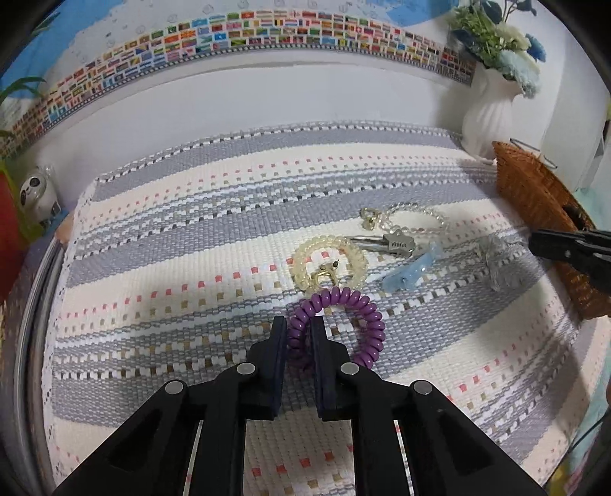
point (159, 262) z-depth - 6 in
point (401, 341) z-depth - 5 in
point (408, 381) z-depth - 4 in
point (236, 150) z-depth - 10 in
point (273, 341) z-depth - 4 in
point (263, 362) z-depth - 3 in
